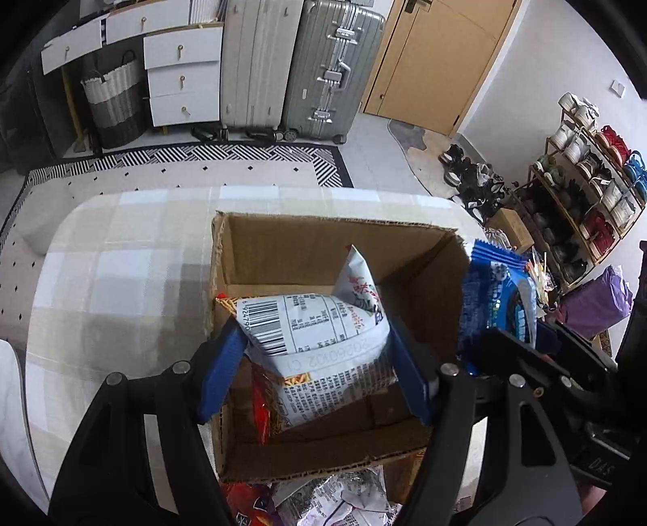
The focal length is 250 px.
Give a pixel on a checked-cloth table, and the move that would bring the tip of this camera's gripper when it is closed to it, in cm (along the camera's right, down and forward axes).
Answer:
[121, 258], offset (-24.4, -3.2, 10.9)

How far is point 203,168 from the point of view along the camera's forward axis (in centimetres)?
107.7

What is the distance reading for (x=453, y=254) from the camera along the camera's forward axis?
0.212 metres

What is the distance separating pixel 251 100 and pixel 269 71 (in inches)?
7.75

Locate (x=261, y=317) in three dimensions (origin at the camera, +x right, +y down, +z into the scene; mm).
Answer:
(-24, 26, 101)

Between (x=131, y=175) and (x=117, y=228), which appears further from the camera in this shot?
(x=131, y=175)

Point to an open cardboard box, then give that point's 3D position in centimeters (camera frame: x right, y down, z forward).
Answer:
(323,242), at (0.4, -1.1, 21.1)

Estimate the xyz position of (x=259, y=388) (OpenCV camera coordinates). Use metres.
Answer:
(-0.028, 0.063, 0.105)

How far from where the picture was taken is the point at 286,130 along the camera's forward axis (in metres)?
1.300

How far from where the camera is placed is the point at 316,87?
1084mm

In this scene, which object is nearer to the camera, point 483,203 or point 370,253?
point 370,253

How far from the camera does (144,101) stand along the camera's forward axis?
105.3 cm

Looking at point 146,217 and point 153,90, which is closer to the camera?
point 146,217

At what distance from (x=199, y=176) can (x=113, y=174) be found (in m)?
0.551

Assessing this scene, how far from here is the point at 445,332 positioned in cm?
21.6

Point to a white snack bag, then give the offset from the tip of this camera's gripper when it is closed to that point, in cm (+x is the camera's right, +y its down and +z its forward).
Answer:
(320, 336), offset (0.1, -0.3, -3.4)

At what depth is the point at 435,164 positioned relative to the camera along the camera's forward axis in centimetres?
172.9

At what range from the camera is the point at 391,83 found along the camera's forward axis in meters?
1.781

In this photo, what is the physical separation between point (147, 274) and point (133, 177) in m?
1.117

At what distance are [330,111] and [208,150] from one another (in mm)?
702
